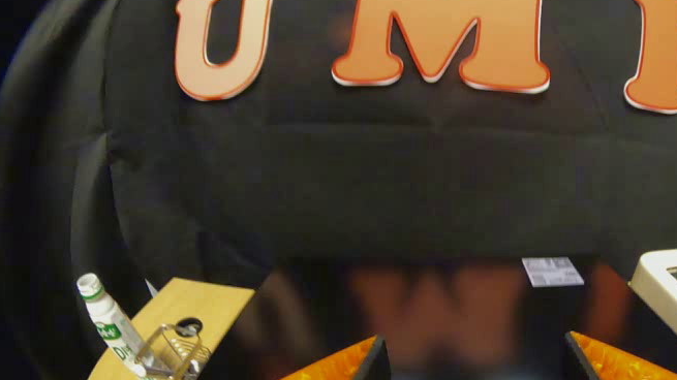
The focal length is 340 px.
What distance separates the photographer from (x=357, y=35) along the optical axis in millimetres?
476

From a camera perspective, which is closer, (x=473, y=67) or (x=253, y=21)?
(x=473, y=67)

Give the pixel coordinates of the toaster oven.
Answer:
(460,315)

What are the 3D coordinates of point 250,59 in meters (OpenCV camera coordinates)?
(-0.173, -0.252, 0.541)

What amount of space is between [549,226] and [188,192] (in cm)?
71.4

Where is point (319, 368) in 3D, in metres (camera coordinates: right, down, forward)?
(-0.014, 0.078, 0.118)

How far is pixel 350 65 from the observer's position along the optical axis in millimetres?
493

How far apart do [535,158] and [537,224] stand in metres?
0.132

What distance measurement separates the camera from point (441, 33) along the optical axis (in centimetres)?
44.1

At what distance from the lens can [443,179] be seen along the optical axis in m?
0.508

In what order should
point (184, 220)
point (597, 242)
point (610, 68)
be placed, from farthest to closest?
point (184, 220), point (597, 242), point (610, 68)

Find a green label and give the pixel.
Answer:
[110,329]

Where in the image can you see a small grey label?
[552,271]

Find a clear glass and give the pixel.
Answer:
(174, 356)

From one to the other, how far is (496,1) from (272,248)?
2.066 ft

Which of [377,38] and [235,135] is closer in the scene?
[377,38]

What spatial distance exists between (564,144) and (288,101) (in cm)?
45.3

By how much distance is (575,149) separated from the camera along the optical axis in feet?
1.422

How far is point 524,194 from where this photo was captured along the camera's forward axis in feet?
1.568

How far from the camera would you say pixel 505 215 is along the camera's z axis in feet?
1.628

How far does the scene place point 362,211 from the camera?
0.564 m
